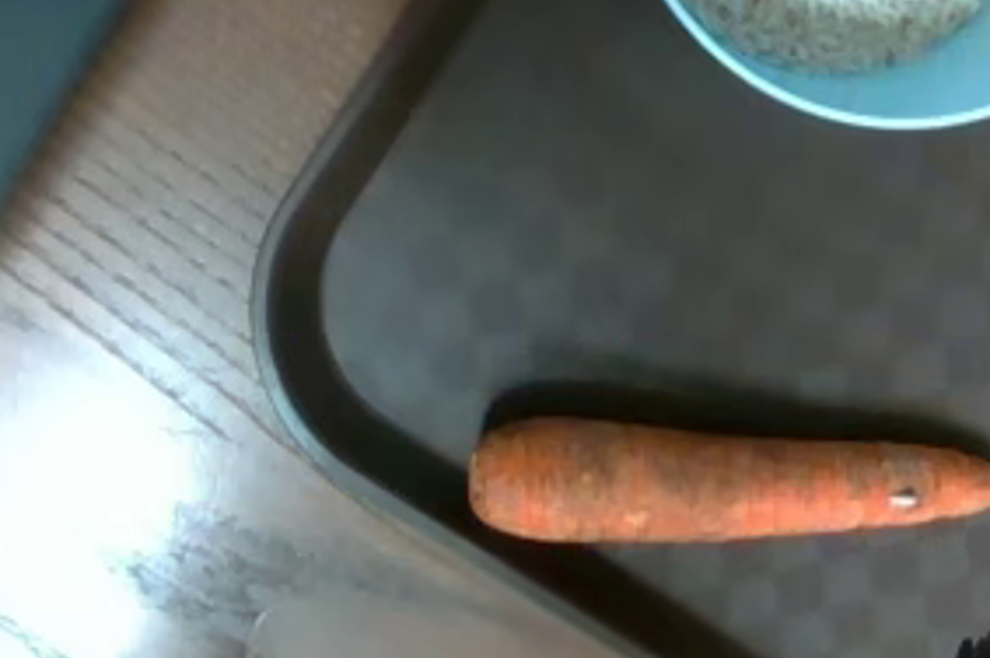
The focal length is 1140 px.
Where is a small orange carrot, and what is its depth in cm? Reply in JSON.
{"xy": [575, 481], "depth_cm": 25.1}
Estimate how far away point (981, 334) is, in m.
0.277
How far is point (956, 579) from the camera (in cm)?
28.8
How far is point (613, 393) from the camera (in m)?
0.276
